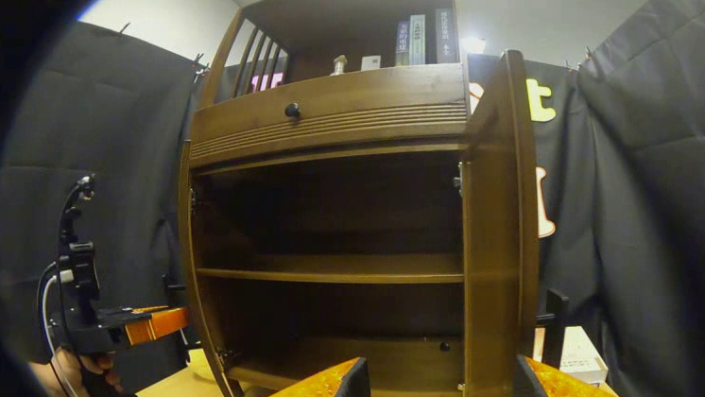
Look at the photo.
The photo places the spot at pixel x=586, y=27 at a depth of 97.2cm.
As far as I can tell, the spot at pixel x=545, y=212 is 100.3cm from the camera.
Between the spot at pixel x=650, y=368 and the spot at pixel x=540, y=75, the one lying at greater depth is the spot at pixel x=540, y=75.
